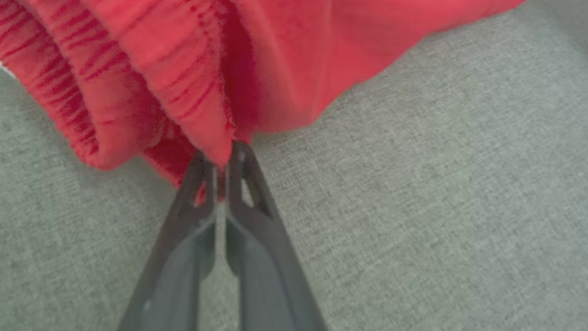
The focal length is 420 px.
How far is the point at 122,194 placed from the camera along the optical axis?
4.29 inches

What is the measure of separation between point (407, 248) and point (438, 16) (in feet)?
0.317

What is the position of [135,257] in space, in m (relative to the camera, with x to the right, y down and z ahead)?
(-0.041, 0.024, 0.105)

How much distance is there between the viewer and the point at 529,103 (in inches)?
7.47

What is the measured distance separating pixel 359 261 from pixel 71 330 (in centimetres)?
8.0

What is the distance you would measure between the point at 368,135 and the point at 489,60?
0.080 m

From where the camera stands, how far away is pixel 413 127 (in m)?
0.159

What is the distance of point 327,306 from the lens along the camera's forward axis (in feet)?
0.401

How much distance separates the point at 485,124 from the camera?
0.570 feet

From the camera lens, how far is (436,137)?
0.529ft

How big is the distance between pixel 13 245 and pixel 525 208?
167 millimetres

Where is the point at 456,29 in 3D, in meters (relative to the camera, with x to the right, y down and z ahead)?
(0.071, -0.061, 0.192)

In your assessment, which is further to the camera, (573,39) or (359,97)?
(573,39)

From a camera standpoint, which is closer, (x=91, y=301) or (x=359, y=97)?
(x=91, y=301)

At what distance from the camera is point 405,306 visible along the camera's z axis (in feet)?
0.435

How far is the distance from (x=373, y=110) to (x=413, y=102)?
1.9 cm

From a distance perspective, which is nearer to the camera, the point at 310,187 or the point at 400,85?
the point at 310,187

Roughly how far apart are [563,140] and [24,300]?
0.203 metres

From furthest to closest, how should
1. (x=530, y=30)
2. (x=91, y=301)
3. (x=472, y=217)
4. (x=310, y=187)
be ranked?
(x=530, y=30) > (x=472, y=217) > (x=310, y=187) > (x=91, y=301)

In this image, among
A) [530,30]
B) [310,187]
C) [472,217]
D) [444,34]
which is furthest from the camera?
[530,30]

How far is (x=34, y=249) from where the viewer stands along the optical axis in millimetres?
96

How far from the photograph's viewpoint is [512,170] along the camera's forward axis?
171mm

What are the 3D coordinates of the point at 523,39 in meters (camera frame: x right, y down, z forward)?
(0.106, -0.060, 0.208)
